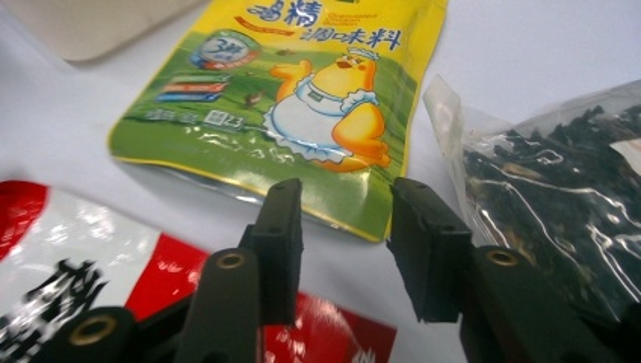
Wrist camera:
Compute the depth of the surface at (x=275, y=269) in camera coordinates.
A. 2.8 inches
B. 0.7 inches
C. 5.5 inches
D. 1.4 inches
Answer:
A.
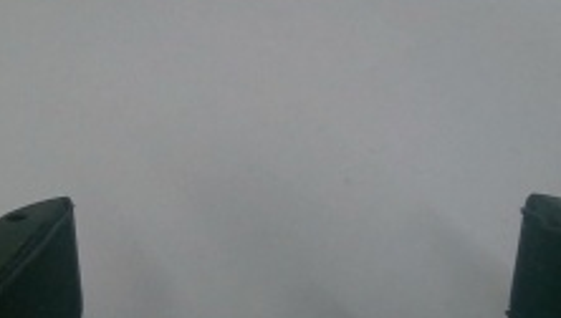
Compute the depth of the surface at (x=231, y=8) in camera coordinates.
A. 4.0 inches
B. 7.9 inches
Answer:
B.
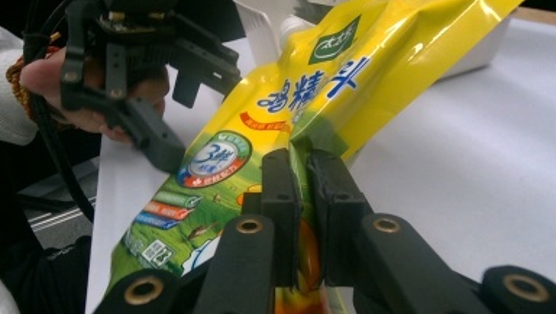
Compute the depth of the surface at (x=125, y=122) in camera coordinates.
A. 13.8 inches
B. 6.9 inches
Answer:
B.
